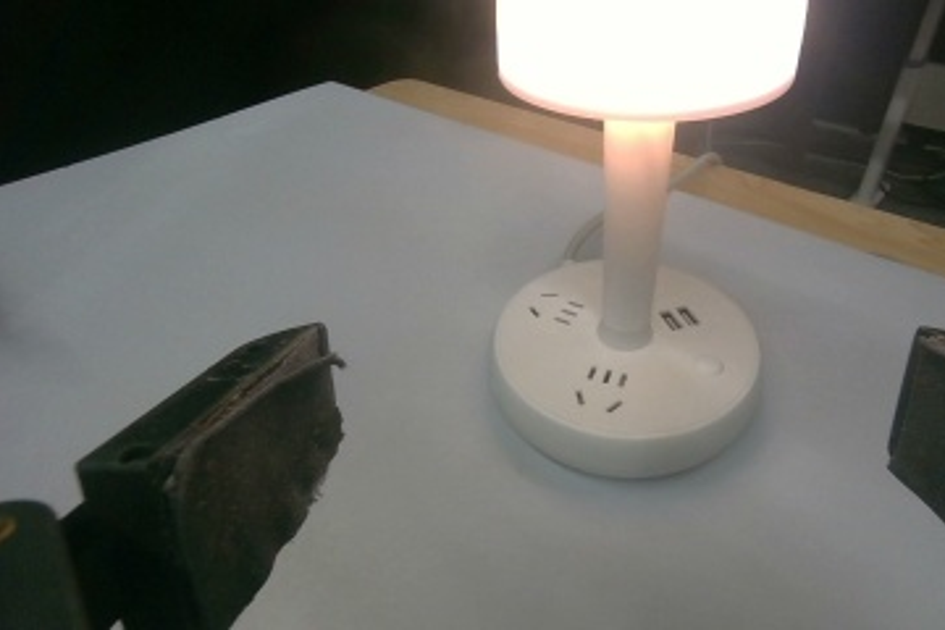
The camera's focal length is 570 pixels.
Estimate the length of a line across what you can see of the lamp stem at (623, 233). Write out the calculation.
True span: about 2.0 cm
Endpoints: (604, 233), (659, 235)
Span in the image = sqrt((659 - 604)^2 + (235 - 233)^2) = 55 px
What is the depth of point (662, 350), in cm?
24.0
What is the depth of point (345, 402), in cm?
25.8
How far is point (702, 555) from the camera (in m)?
0.203
